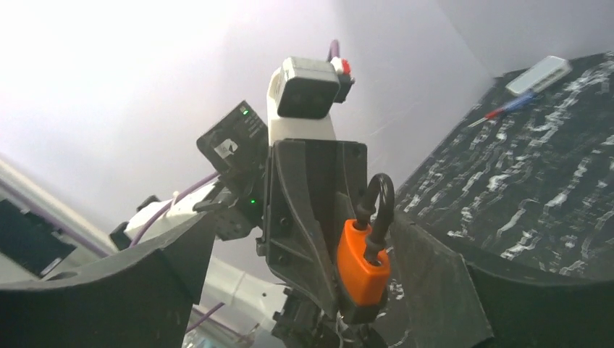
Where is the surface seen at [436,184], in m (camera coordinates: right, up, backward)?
(0.295, -0.017, -0.715)

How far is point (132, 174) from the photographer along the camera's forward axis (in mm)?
743

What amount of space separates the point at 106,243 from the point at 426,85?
91.0cm

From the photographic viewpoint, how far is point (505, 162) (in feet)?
1.959

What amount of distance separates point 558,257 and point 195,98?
746 millimetres

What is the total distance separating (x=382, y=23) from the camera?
81.4cm

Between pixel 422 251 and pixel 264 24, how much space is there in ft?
2.529

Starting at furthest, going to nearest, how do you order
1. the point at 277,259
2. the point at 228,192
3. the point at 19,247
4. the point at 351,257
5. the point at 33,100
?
the point at 19,247 → the point at 33,100 → the point at 228,192 → the point at 277,259 → the point at 351,257

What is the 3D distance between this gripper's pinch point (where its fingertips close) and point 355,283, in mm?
55

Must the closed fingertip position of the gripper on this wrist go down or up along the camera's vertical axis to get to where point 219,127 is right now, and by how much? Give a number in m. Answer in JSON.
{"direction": "up", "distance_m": 0.065}

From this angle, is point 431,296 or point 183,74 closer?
point 431,296

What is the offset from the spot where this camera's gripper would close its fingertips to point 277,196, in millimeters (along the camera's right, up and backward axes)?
(-20, 5, -86)

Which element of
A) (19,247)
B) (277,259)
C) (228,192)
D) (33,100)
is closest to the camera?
(277,259)

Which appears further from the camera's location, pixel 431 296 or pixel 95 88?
pixel 95 88

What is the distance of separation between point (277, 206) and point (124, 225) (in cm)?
35.4

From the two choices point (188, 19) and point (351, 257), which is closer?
point (351, 257)

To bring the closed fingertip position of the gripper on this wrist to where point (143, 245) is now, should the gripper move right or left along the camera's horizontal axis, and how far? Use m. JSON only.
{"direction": "left", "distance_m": 0.049}

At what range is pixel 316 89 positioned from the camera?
0.233 meters

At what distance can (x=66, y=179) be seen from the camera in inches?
28.17

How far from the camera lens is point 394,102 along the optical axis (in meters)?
0.854

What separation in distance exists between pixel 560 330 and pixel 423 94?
35.31 inches

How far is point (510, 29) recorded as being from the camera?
74.0 centimetres

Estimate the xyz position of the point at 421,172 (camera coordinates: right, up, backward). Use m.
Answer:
(0.290, 0.011, -0.795)

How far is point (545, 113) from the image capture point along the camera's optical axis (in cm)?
61.2

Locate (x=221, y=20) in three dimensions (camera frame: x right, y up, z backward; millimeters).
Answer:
(-203, 367, -733)

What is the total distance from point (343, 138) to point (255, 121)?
1.827 feet

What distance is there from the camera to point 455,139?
2.594 feet
